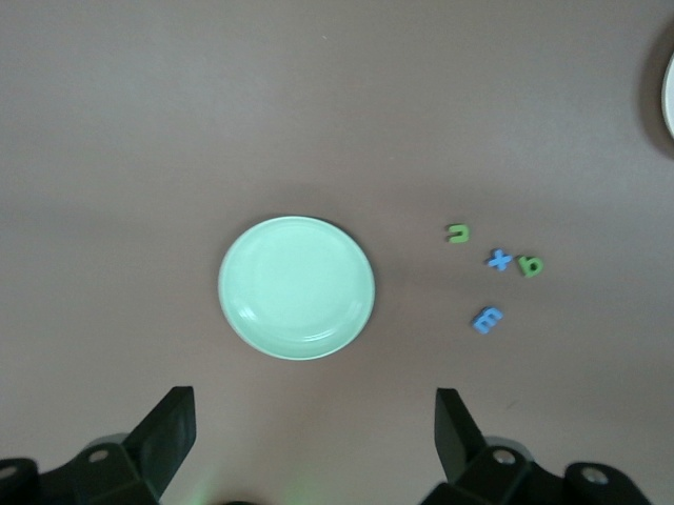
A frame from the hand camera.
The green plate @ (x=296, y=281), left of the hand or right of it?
left
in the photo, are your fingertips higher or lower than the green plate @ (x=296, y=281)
lower
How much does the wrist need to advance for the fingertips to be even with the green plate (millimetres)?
387
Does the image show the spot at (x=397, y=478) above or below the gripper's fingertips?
below
